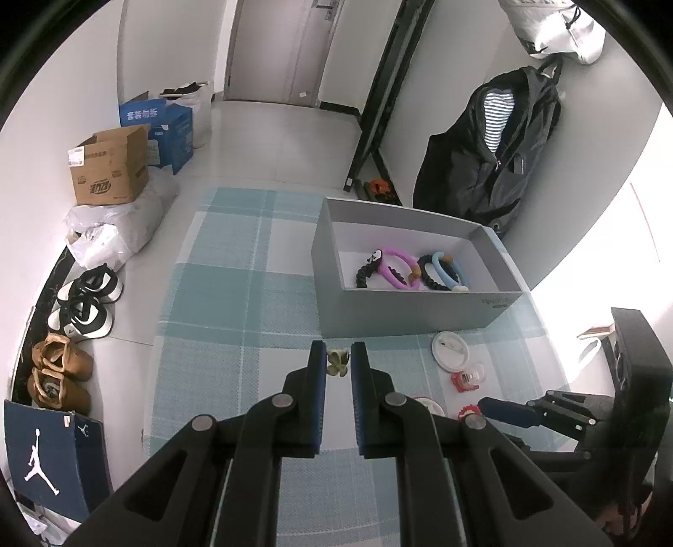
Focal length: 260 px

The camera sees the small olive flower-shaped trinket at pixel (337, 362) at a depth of 12 cm.
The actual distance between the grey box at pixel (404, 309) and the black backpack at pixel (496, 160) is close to 39 cm.
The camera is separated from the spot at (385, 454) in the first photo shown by 6 cm.
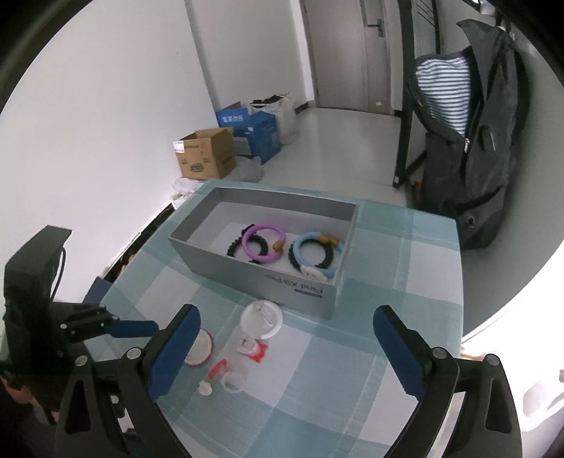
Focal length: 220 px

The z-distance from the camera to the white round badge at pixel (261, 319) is 20 cm.
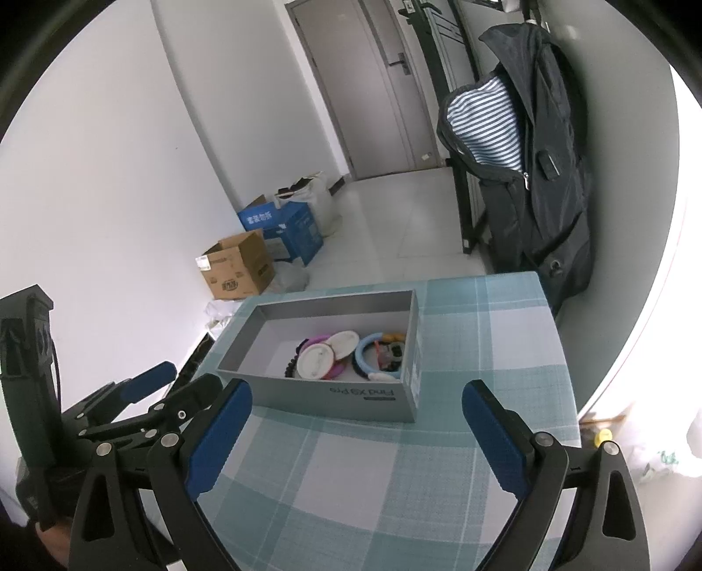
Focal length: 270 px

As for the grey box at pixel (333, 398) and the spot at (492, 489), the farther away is the grey box at pixel (333, 398).
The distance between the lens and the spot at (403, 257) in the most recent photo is 116 cm.
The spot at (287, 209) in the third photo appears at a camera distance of 128 cm.
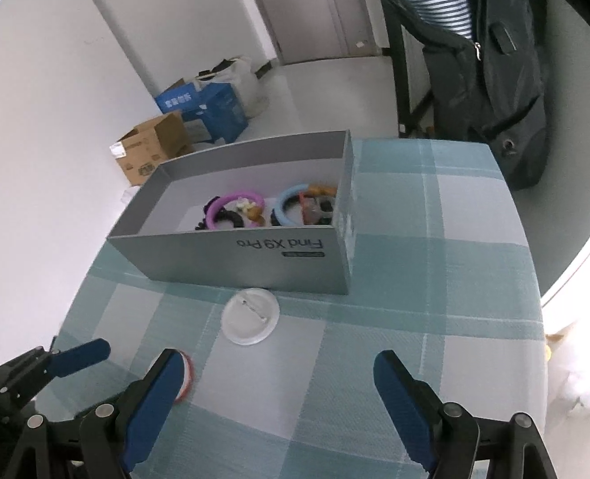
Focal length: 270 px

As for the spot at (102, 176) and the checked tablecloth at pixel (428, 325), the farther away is the spot at (102, 176).
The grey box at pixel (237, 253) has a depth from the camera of 16 cm.
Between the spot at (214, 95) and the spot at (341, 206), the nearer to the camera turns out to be the spot at (341, 206).
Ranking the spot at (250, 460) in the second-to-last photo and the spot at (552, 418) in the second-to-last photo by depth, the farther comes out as the spot at (250, 460) in the second-to-last photo.
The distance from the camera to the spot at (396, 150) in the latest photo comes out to 25 cm.
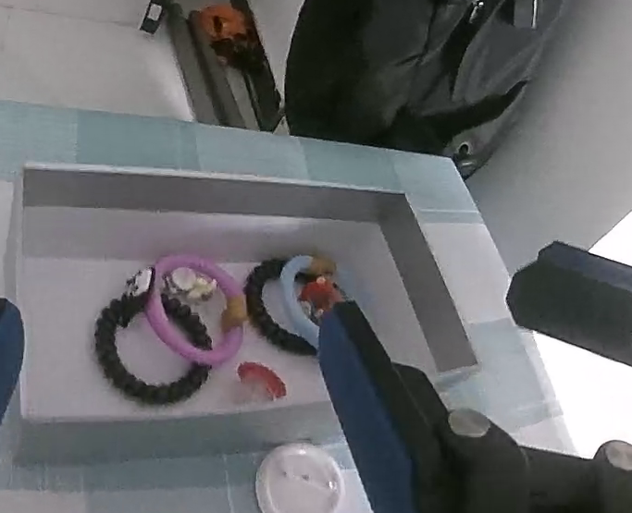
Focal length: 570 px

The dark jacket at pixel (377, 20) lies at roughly 45 cm from the camera.
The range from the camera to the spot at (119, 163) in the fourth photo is 89 cm.
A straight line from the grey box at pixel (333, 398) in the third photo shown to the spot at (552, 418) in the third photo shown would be 17 cm long.
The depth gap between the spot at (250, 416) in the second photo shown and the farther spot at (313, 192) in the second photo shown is 19 cm.
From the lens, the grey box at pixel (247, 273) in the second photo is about 18 cm away.
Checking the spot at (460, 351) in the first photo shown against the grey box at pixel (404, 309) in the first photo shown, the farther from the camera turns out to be the spot at (460, 351) in the first photo shown.
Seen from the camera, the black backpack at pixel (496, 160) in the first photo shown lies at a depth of 36 cm.
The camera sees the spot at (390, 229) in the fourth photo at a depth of 19 cm.
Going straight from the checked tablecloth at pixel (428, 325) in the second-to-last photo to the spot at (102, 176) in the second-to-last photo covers 116 cm.
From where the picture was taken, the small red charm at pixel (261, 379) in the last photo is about 23 cm away.
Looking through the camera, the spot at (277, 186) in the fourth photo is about 23 cm away.
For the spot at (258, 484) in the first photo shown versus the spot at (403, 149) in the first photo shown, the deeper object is the spot at (403, 149) in the first photo shown.
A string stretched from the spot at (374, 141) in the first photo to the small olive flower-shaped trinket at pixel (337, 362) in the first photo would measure 153 cm.
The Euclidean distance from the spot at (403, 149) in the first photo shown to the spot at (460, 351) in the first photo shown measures 114 cm.
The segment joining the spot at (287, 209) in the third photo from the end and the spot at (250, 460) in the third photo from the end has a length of 126 cm.
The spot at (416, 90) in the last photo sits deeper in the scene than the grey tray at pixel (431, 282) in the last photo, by 22 cm.
